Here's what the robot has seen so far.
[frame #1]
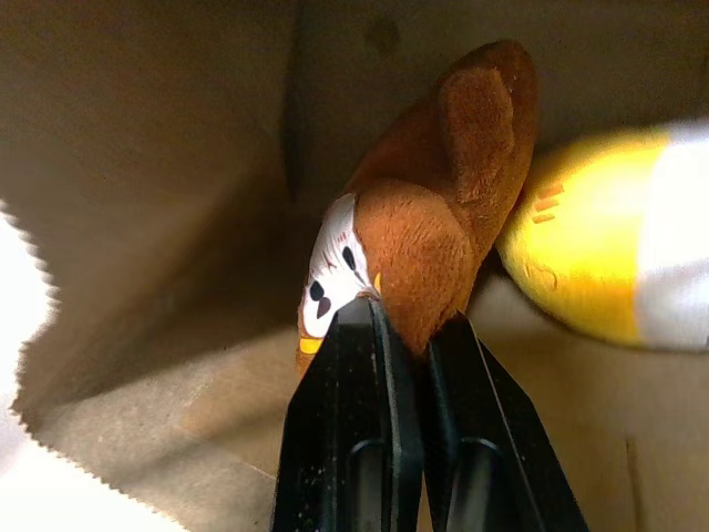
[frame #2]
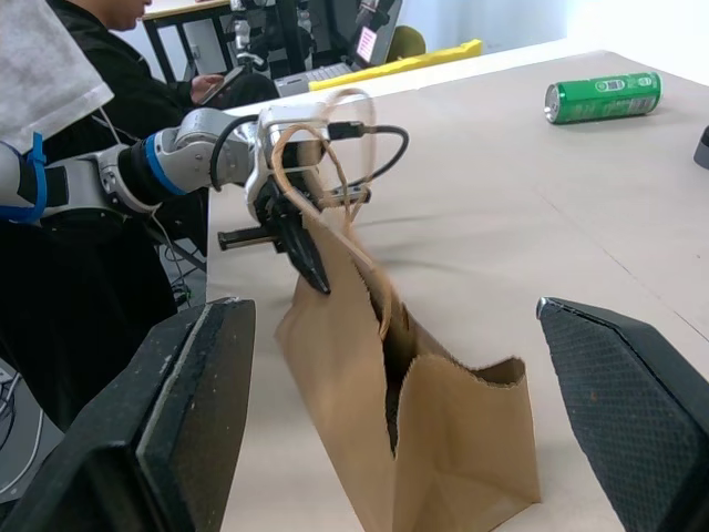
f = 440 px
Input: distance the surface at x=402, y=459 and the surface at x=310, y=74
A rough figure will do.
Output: 109 cm
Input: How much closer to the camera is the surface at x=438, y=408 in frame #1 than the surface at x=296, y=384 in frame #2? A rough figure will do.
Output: 27 cm
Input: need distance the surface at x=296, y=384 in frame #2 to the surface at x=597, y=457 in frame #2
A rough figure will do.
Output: 28 cm
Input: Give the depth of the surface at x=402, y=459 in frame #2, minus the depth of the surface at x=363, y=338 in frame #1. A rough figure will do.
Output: 11 cm
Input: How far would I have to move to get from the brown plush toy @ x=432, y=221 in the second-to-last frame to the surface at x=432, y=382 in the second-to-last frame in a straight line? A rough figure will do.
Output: 3 cm
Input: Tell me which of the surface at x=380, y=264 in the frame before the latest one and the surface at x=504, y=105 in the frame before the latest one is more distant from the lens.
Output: The surface at x=504, y=105 in the frame before the latest one
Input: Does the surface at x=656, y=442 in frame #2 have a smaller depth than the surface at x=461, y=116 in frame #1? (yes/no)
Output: Yes
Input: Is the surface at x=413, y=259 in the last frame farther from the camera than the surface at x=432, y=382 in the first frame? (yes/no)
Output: Yes
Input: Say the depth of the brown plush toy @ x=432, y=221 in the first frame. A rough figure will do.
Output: 8 cm
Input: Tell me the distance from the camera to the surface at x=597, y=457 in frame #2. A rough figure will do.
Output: 8 cm
